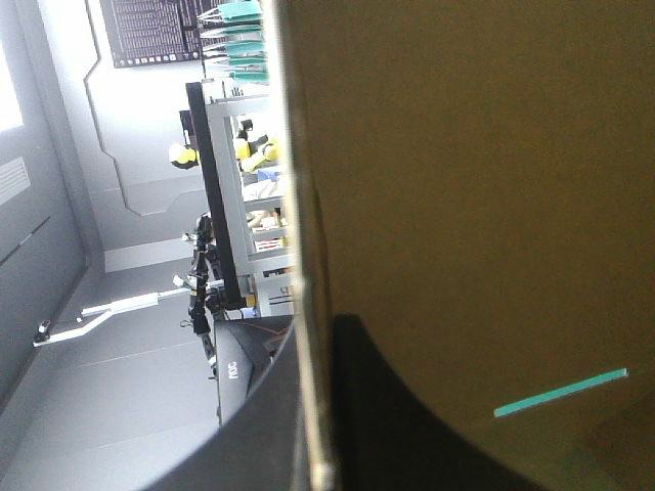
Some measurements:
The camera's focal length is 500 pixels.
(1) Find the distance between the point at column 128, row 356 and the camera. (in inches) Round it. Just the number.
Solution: 122
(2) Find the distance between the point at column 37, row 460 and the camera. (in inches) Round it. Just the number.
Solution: 96
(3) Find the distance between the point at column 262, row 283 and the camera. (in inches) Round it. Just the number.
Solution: 58
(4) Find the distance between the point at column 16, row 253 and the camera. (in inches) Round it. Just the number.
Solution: 119
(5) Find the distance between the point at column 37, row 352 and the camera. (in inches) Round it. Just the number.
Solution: 116
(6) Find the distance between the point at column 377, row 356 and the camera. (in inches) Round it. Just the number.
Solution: 4
